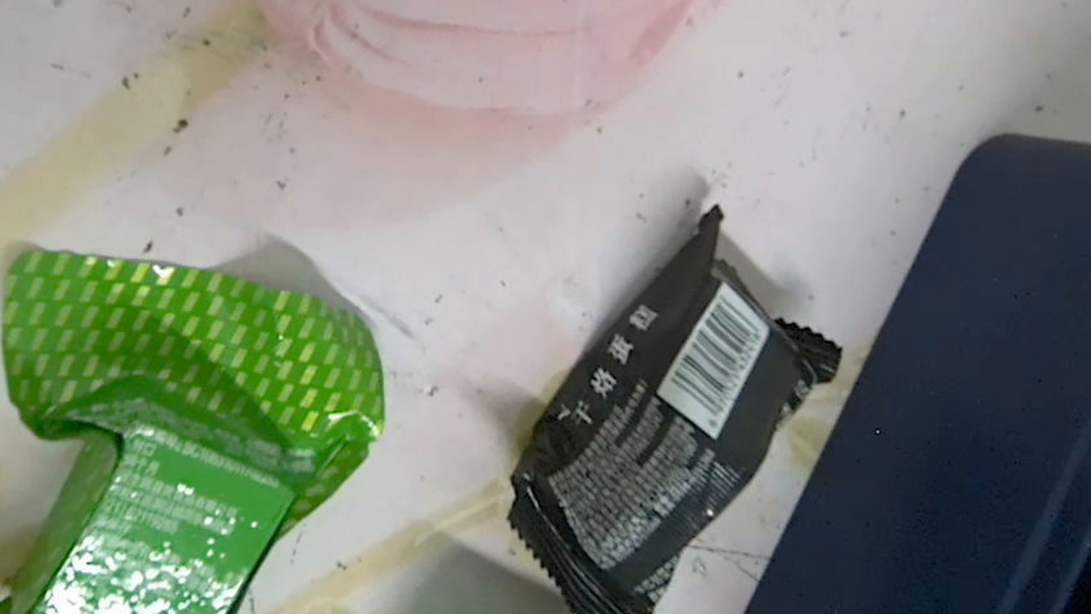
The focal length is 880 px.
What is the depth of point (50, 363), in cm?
14.5
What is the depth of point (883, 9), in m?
0.213
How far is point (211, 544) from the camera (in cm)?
15.0
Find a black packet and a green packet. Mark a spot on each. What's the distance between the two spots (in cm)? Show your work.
Black packet: at (676, 399), depth ~ 17.8 cm
Green packet: at (214, 383), depth ~ 15.7 cm
Offset across the image ~ 8.9 cm
Depth offset = 17.8 - 15.7 = 2.1 cm
Total distance = sqrt(offset across the image**2 + depth offset**2) = sqrt(8.9**2 + 2.1**2) = 9.1 cm
